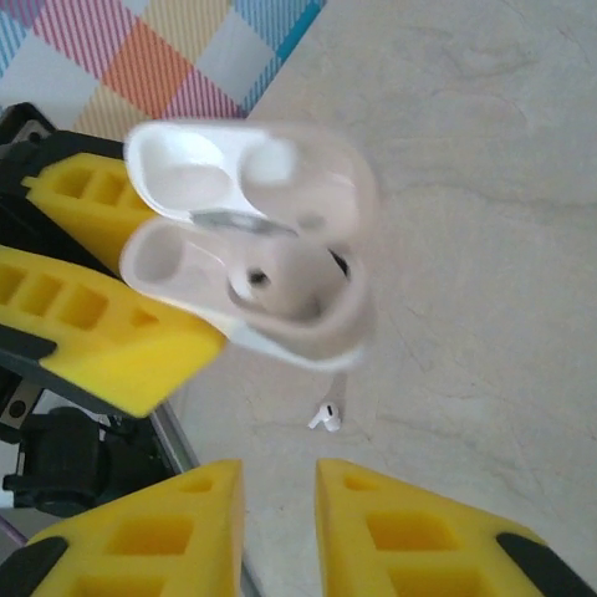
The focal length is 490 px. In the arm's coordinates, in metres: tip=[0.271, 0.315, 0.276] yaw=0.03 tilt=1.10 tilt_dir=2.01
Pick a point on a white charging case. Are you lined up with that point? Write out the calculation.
White charging case: at (239, 189)
Spot straight below the gripper: (566, 534)
Error right in the image ~ 0.008 m (measured parallel to the ground, though from here the point appears left of the landing spot)
Error up in the image ~ 0.054 m
Image right, in the arm's axes = (cos(yaw), sin(yaw)) = (cos(0.03), sin(0.03)) = (1.000, 0.030)
Image up, in the arm's axes = (-sin(yaw), cos(yaw)) = (-0.030, 1.000)
Move = error right * image right + error up * image up = 0.008 * (1.000, 0.030) + 0.054 * (-0.030, 1.000) = (0.006, 0.054) m
Goal = tip + move = (0.271, 0.315) + (0.006, 0.054) = (0.277, 0.369) m
Distance to move = sqrt(0.006**2 + 0.054**2) = 0.054 m
Lined up (within 0.02 m)? 0.054 >= 0.02, so no
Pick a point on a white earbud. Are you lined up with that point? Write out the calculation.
White earbud: at (327, 416)
Spot straight below the gripper: (566, 534)
Error right in the image ~ -0.147 m
Error up in the image ~ 0.092 m
Image right, in the arm's axes = (cos(yaw), sin(yaw)) = (cos(0.03), sin(0.03)) = (1.000, 0.030)
Image up, in the arm's axes = (-sin(yaw), cos(yaw)) = (-0.030, 1.000)
Move = error right * image right + error up * image up = -0.147 * (1.000, 0.030) + 0.092 * (-0.030, 1.000) = (-0.150, 0.088) m
Goal = tip + move = (0.271, 0.315) + (-0.150, 0.088) = (0.121, 0.403) m
Distance to move = sqrt((-0.150)**2 + 0.088**2) = 0.174 m
Lined up (within 0.02 m)? 0.174 >= 0.02, so no
